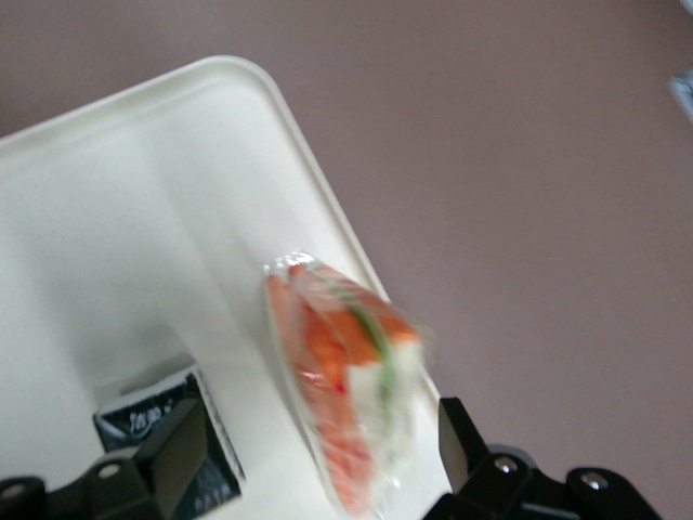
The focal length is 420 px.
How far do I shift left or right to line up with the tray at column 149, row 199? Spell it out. Four inches to the left.
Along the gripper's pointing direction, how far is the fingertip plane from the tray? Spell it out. Four inches.
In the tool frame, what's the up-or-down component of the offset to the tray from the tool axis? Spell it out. Three inches up.
